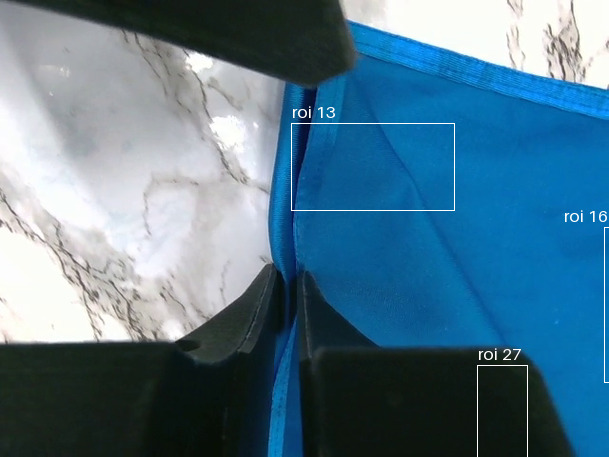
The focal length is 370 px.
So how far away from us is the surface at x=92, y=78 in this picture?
13.6 cm
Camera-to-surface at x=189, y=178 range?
14.4 cm
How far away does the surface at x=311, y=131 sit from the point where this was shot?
13.9 cm
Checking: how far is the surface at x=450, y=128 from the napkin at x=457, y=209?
3.3 cm
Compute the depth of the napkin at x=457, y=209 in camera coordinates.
15.3 cm
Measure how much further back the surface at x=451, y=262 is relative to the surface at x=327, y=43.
8.2 cm
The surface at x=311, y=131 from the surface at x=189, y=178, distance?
5.0 cm
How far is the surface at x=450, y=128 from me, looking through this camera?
14.5 cm
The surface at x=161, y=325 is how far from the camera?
15.6 cm
